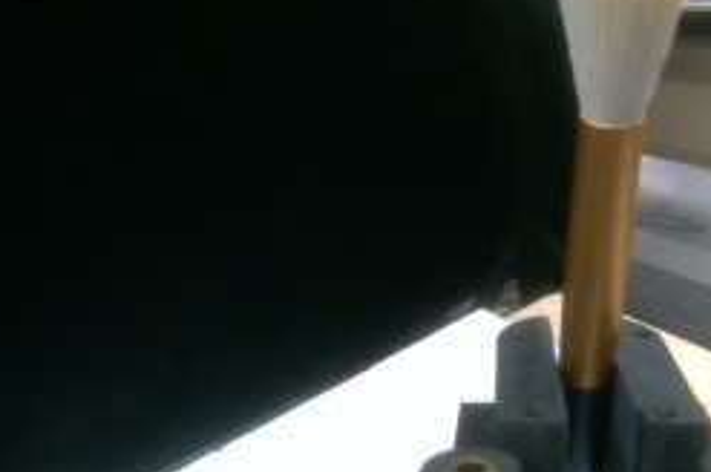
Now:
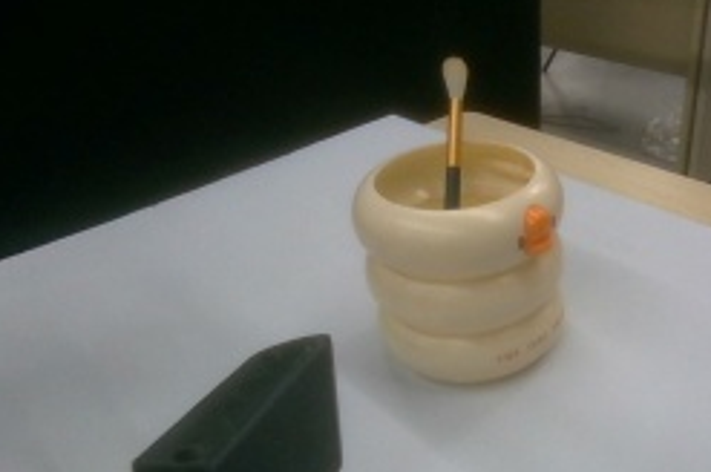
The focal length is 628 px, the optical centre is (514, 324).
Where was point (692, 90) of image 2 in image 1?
out of view
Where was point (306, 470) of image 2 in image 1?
on the gripper
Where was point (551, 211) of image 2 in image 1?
out of view
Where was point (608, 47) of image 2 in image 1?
[694, 153]
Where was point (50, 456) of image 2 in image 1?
out of view
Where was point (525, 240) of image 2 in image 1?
out of view
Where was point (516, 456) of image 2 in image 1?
out of view
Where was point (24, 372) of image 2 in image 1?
out of view
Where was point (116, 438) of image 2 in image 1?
out of view
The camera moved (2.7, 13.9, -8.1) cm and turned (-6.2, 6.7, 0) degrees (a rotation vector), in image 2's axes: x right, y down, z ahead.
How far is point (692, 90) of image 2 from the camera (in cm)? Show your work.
In image 1: out of view, so can't triangulate
Estimated depth ≈ 173.5 cm
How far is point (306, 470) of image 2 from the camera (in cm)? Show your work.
In image 1: it moves with the camera, so can't triangulate
Estimated depth ≈ 8.3 cm
